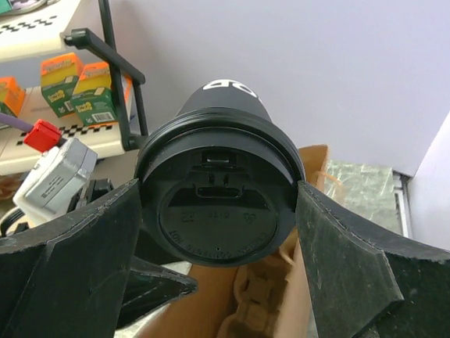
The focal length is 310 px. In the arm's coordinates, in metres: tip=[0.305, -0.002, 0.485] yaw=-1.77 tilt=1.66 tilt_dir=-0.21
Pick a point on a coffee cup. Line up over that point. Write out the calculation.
Coffee cup: at (216, 197)
Going straight down, the gripper lands at: (218, 186)
Offset right in the picture ≈ -0.001 m
Offset up in the picture ≈ -0.006 m
Picture right, in the arm's axes = (cos(yaw), sin(yaw)) = (cos(-1.77), sin(-1.77)) = (-0.198, -0.980)
Picture up, in the arm's axes = (-sin(yaw), cos(yaw)) = (0.980, -0.198)
Move = offset right · picture right + offset up · picture up = -0.001 · (-0.198, -0.980) + (-0.006) · (0.980, -0.198) = (-0.006, 0.002) m
New position = tip + move = (0.305, -0.002) + (-0.006, 0.002) = (0.299, 0.000) m
Length of the move = √((-0.006)² + 0.002²) = 0.006 m
Lined up before the move (within 0.02 m)? 0.006 < 0.02, so yes
